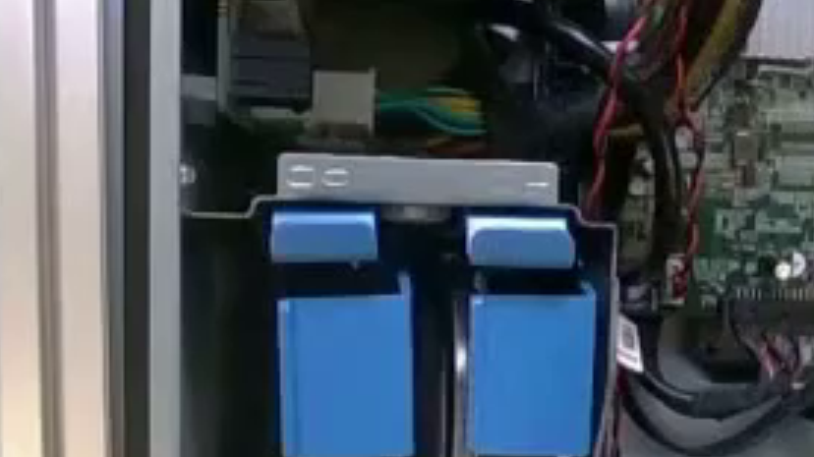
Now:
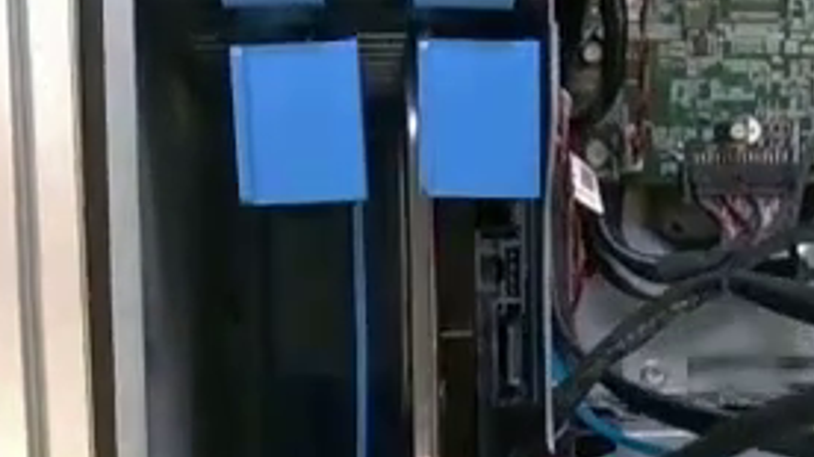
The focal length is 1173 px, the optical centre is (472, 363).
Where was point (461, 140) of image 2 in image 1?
[510, 397]
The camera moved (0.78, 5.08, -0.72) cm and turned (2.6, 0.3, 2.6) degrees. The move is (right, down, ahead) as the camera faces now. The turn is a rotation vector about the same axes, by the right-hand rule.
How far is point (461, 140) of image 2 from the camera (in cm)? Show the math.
Match in image 1: (510, 397)
Lens distortion: small
Without the rotation = (510, 397) rotated by (-2.6, -0.3, -2.6) degrees = (507, 449)
Shift in y = 449 − 140 = 309 px
Pixels from centre = 449 − 363 = 86 px
Depth = (focal length × move down − pixels from centre × move ahead) ÷ shift = (1173 × 5.08 − 86 × (-0.72)) ÷ 309 = (5958.84 − (-61.92)) ÷ 309 = 6020.76 ÷ 309 = 19.5 cm
